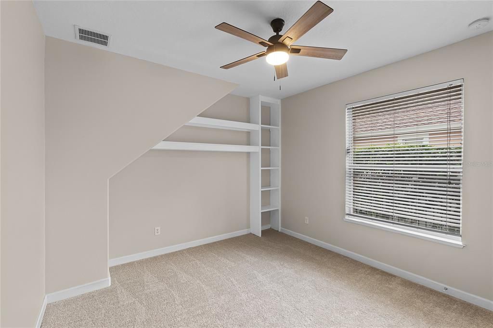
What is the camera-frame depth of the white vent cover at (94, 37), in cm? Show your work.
Edges: (74, 31), (109, 42)
True span parallel to the image plane ≈ 34.2 cm
Span in the image = √((109 − 74)² + (42 − 31)²) = 37 px
Focal length ≈ 250 px
Distance from the camera = focal length × true span / span in the image = 250 × 34.2 / 37 = 231.1 cm
